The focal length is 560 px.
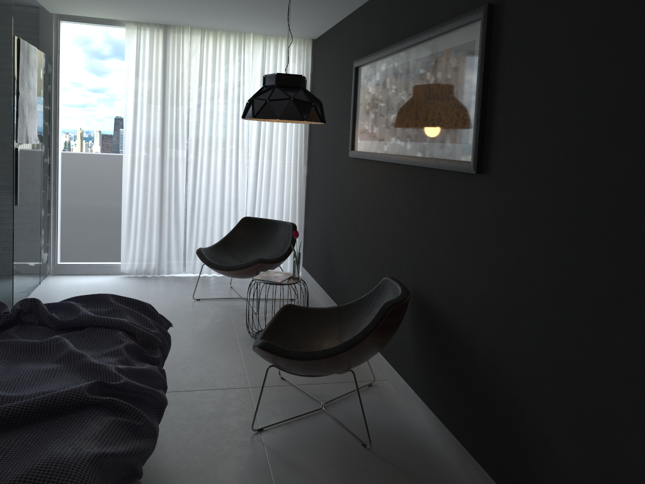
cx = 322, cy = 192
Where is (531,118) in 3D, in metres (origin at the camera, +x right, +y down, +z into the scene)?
(0.79, -0.28, 2.10)

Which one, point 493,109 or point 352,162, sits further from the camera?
point 352,162

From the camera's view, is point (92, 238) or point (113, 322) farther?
point (92, 238)

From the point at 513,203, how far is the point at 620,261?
58 cm

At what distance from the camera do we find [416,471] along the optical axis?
8.13 ft

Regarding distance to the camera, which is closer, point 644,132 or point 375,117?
point 644,132

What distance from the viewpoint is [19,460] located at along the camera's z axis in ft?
5.09

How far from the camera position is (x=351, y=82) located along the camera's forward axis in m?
4.41

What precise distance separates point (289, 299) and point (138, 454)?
129 inches

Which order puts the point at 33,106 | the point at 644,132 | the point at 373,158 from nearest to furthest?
the point at 644,132 < the point at 373,158 < the point at 33,106

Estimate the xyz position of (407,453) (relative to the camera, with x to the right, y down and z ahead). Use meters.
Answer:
(0.40, 1.23, 2.62)

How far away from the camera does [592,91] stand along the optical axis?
1.79m

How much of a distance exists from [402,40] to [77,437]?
259 cm

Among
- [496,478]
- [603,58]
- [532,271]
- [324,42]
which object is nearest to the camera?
[603,58]

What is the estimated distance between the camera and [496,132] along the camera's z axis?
2.33 metres

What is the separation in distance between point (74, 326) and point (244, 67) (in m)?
3.72

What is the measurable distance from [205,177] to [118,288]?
136 cm

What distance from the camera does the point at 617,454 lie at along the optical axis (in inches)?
64.6

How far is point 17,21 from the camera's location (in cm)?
522

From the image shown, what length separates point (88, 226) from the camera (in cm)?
555

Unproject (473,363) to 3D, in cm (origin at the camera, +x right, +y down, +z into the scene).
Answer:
(67, 76, 246)

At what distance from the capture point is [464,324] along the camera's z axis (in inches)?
100

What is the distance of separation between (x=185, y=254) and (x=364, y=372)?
2772mm
